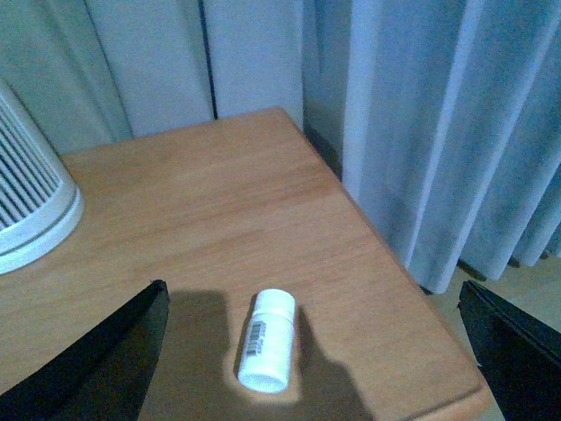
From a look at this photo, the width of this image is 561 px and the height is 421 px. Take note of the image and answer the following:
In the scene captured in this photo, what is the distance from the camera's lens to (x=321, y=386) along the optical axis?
21.3 centimetres

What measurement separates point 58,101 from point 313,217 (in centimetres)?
30.6

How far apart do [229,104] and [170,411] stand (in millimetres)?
362

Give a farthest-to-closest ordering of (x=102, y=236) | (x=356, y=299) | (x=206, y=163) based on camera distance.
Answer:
(x=206, y=163), (x=102, y=236), (x=356, y=299)

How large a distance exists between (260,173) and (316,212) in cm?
8.4

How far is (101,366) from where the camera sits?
6.8cm

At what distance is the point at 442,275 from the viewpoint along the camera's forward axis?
0.755m

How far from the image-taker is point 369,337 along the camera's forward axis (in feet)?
0.769

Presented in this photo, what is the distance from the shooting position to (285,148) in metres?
0.407

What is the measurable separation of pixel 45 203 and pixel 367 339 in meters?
0.279

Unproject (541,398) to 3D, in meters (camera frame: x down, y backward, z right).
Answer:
(0.039, -0.073, 0.054)

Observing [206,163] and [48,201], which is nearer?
[48,201]

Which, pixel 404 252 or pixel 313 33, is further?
pixel 404 252

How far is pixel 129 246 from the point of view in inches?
12.17

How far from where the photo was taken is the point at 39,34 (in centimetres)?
34.2

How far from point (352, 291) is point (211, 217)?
145mm

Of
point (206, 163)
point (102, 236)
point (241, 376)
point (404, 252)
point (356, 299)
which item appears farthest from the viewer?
point (404, 252)

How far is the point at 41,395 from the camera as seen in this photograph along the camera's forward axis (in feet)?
0.197

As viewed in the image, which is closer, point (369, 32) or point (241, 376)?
point (241, 376)

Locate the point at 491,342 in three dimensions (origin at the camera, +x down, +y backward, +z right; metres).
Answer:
(0.032, -0.086, 0.052)

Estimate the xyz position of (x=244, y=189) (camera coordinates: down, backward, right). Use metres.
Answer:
(-0.021, -0.357, -0.035)

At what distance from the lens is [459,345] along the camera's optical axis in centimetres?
22.7

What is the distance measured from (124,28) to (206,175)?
0.554ft
